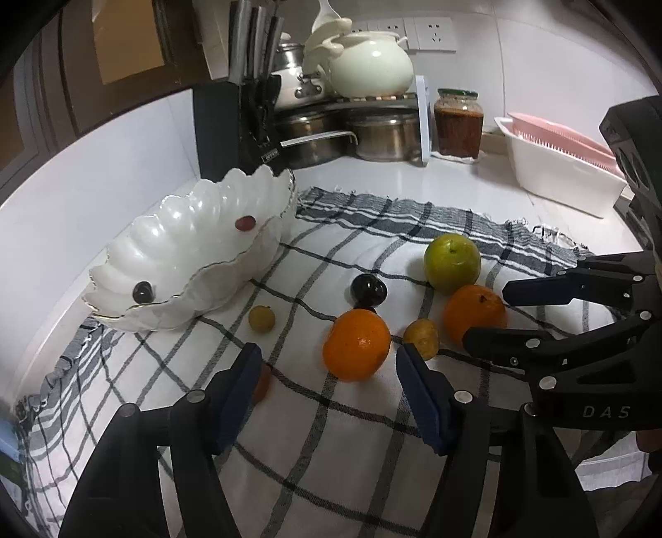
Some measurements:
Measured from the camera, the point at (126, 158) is 11.3 inches away.
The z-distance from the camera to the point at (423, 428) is 2.9 inches.
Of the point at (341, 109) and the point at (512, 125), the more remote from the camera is the point at (341, 109).
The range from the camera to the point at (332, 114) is 16.7 inches.
